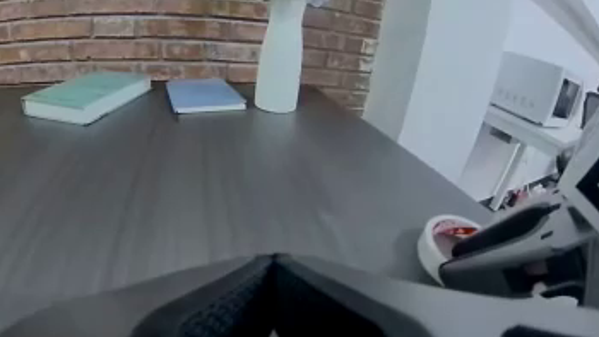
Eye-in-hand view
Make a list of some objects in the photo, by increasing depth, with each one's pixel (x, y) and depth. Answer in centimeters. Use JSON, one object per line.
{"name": "teal book", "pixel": [84, 100], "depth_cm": 41.1}
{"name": "blue book", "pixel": [197, 96], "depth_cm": 54.8}

